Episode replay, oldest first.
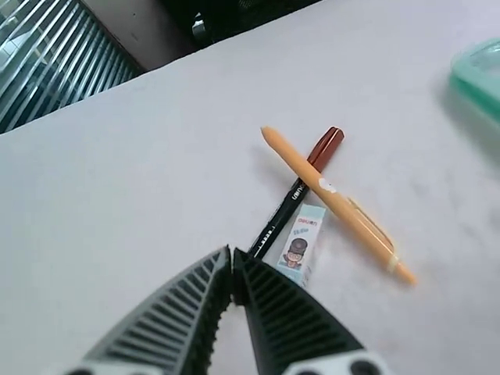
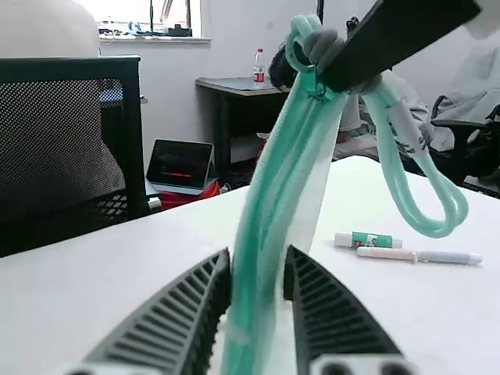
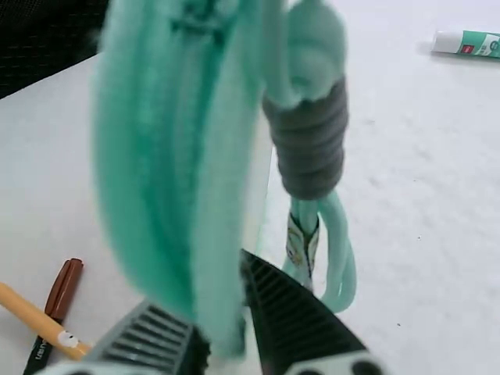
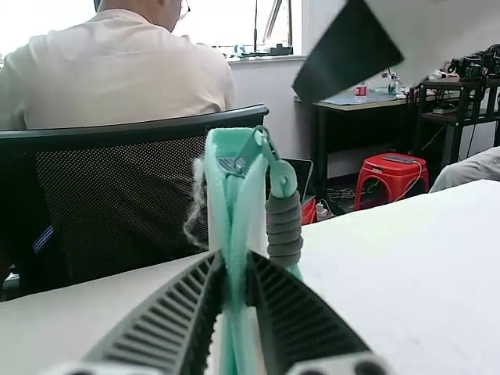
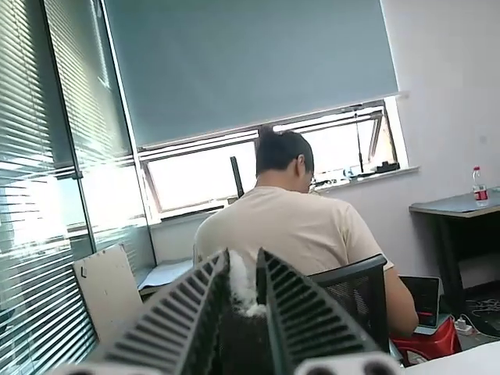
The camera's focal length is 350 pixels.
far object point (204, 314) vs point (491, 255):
point (491, 255)
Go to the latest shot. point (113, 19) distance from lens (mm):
2111
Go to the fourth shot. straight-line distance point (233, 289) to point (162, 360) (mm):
46
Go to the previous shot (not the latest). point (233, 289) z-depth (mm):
128
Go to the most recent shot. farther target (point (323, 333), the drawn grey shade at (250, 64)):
drawn grey shade at (250, 64)
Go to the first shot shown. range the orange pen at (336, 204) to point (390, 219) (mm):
32
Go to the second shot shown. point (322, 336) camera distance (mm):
91
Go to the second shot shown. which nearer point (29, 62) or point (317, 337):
point (317, 337)
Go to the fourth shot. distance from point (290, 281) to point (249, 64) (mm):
2465
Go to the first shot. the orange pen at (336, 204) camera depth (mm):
175
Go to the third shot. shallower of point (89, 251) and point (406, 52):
point (89, 251)
